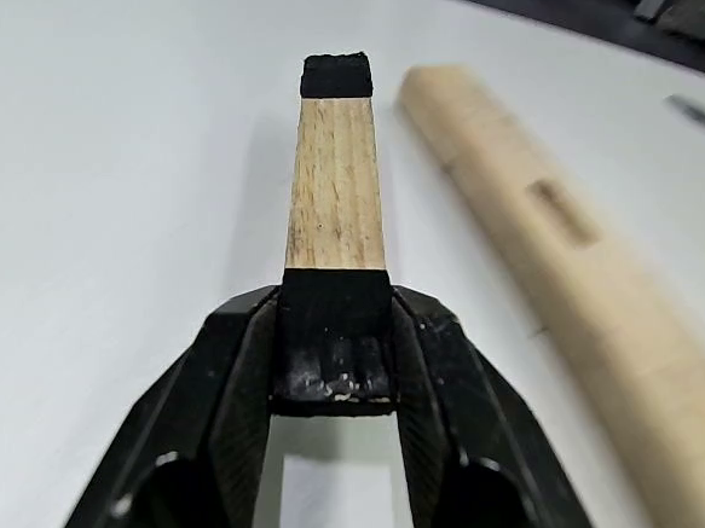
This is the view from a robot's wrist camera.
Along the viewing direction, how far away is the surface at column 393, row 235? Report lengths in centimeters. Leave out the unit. 13.8
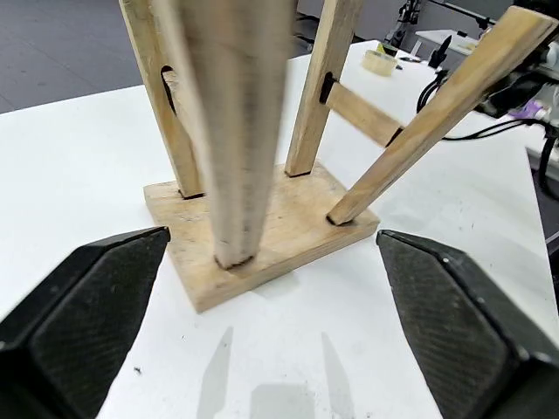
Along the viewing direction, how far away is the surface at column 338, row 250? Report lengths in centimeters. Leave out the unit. 31.6
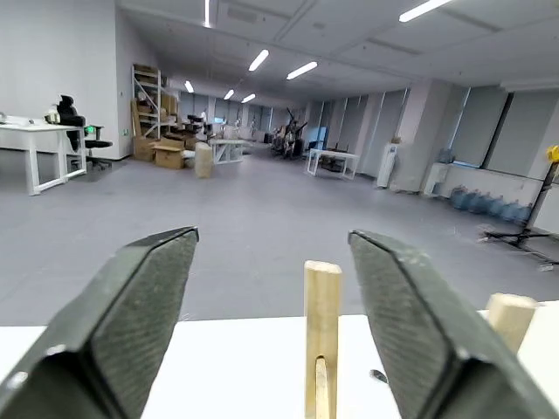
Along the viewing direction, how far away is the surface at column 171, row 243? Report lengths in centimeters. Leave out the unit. 8.1
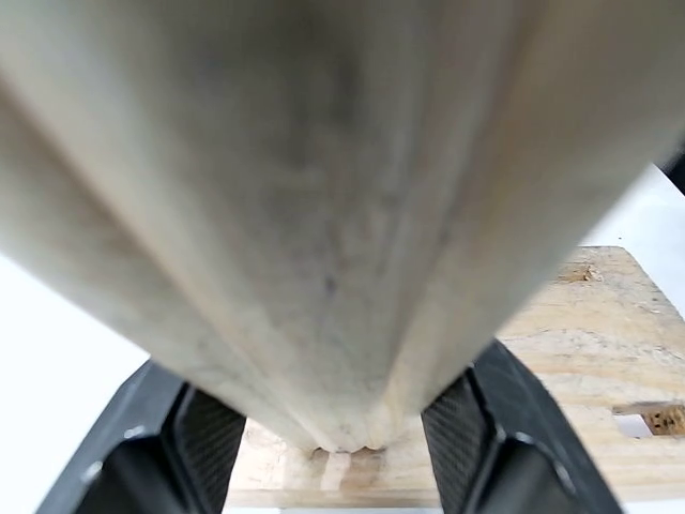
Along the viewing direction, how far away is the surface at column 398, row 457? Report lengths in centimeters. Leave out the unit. 10.3
